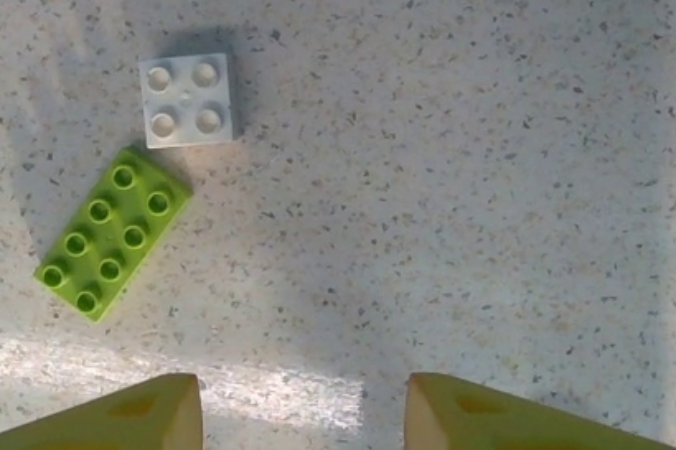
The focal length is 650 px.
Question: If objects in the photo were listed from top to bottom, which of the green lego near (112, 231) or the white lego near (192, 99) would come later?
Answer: the green lego

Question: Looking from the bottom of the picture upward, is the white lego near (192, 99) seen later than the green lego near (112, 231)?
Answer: yes

